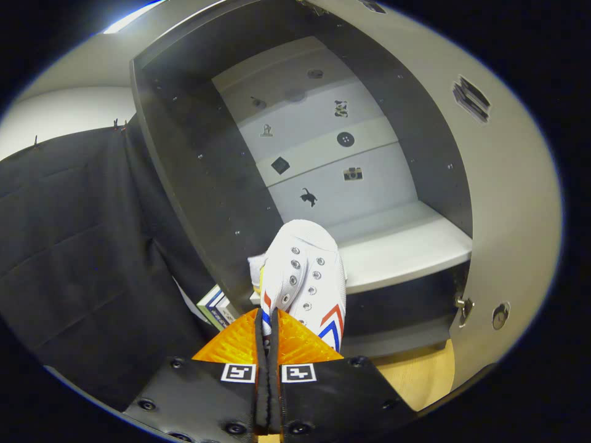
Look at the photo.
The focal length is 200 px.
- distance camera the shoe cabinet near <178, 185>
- 0.223 meters.
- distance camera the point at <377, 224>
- 0.378 meters.
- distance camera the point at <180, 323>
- 0.681 meters.
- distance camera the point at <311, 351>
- 0.086 meters.
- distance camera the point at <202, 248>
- 0.227 meters.
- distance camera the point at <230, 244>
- 0.278 meters.
